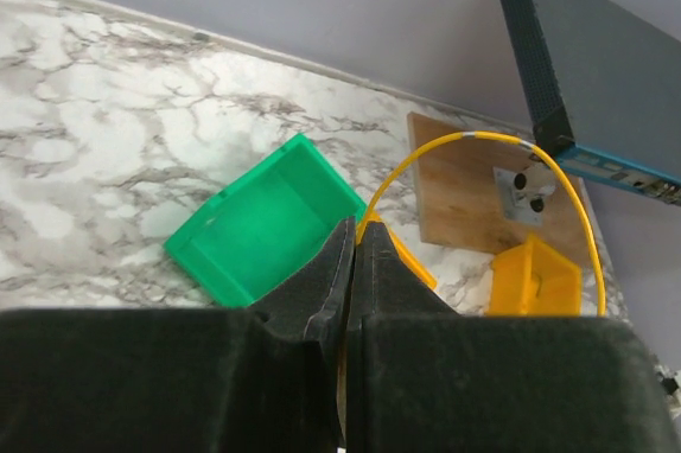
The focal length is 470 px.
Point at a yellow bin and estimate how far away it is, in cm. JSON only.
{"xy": [541, 287], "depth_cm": 76.3}
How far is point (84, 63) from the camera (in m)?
0.502
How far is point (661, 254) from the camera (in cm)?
88.8
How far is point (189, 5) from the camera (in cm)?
57.8
